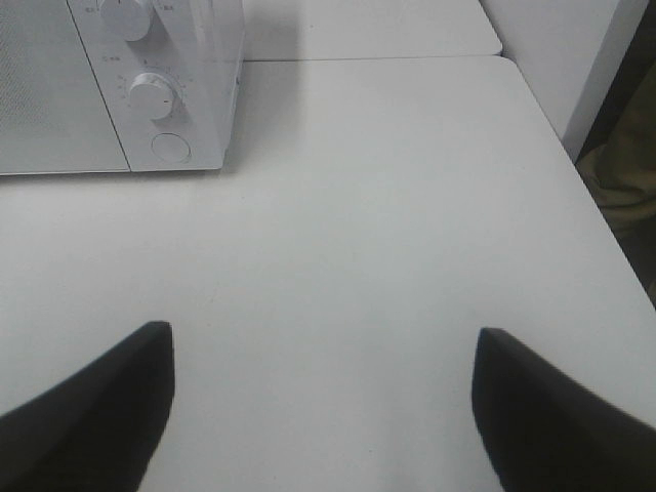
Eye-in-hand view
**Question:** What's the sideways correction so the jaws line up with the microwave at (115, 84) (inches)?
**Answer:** left 6.9 in

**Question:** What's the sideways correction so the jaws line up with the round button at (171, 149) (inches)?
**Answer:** left 5.7 in

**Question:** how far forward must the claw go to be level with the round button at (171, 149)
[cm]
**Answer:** 39.5 cm

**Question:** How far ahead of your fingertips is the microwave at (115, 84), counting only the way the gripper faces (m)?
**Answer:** 0.363 m

